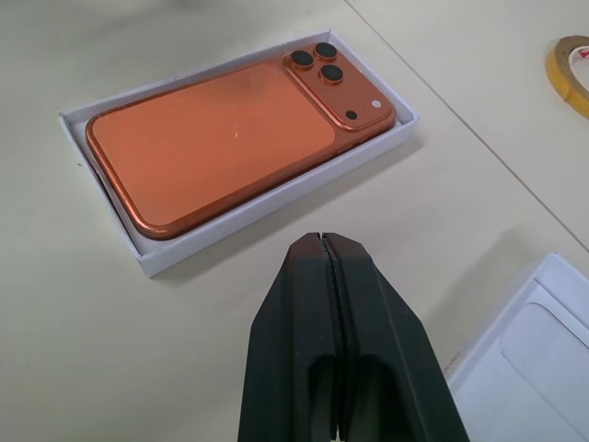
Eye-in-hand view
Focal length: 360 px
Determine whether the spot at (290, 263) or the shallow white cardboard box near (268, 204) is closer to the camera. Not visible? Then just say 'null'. The spot at (290, 263).
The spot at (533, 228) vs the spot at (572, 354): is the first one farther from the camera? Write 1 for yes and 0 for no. 1
